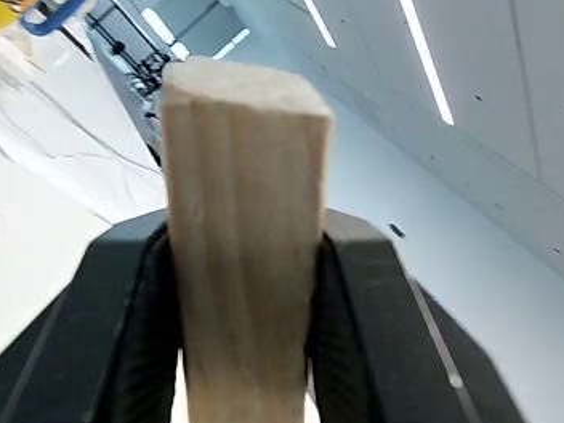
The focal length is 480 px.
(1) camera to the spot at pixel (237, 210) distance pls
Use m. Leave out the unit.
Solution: 0.072
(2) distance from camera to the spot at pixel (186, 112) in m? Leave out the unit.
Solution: 0.066
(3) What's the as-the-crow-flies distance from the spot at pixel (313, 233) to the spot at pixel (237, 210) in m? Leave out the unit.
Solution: 0.012
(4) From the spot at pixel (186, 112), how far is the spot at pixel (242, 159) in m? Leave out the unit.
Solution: 0.010
